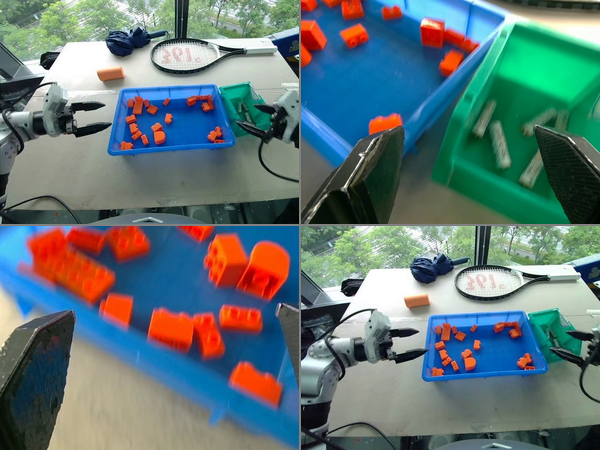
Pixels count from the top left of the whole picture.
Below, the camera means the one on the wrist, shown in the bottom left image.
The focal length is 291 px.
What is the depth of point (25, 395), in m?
0.064
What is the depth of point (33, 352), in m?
0.067
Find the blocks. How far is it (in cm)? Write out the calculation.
Position in the image: (231, 260)
Opposite edges: (226, 234), (226, 286)
Size in the image = 286 - 234 = 52 px
True size ≈ 4.1 cm
Distance from the camera = focal length × true size / size in the image = 291 × 4.1 / 52 = 22.9 cm
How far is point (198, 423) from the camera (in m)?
0.181
